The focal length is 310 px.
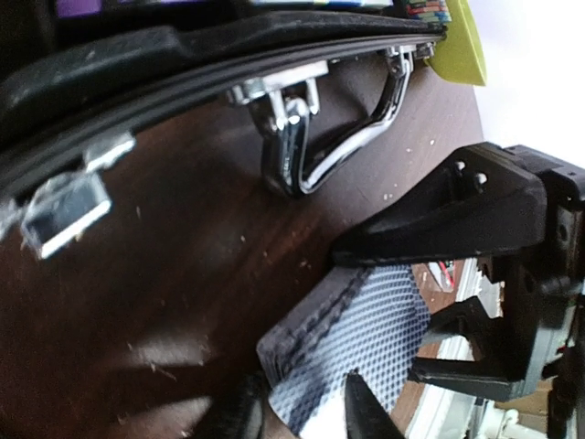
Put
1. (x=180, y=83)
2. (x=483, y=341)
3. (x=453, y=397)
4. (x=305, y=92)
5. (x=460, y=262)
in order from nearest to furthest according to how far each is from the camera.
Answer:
(x=180, y=83)
(x=305, y=92)
(x=483, y=341)
(x=460, y=262)
(x=453, y=397)

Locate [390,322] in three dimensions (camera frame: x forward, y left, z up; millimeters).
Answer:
(119, -37, -39)

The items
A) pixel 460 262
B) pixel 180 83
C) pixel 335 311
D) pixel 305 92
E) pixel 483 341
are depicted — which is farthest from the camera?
pixel 460 262

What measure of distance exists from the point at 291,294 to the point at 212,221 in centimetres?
4.2

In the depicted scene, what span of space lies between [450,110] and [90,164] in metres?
0.351

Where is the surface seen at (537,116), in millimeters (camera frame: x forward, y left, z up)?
(463, -472, 223)

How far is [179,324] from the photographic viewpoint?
7.6 cm

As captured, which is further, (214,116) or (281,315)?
(281,315)

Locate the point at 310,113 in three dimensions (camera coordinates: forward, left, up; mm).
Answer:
(77, -2, 30)

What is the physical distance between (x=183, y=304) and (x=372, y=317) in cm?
6.9

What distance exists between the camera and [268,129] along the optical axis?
0.070m

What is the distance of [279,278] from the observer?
105 millimetres

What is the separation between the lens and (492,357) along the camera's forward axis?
12.0 cm

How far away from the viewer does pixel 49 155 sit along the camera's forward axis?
2.8cm

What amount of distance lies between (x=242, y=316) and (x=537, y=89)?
652 millimetres

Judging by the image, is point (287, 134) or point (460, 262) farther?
point (460, 262)

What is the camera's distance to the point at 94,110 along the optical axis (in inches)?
1.25

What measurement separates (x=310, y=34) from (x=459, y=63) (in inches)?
7.96

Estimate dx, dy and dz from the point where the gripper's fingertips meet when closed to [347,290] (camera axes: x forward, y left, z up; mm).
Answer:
(16, -16, 30)

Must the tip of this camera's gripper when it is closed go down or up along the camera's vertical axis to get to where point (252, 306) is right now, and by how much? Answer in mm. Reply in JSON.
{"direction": "up", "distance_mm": 27}

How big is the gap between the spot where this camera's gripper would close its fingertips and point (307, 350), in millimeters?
14

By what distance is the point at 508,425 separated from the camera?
2.295 feet

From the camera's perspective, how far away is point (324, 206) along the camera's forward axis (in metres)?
0.124

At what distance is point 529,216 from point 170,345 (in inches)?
4.33

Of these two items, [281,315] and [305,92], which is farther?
[281,315]

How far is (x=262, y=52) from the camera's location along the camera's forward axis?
0.178 feet

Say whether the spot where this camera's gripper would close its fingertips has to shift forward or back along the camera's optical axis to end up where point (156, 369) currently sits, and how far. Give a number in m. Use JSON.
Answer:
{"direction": "back", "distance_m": 0.023}
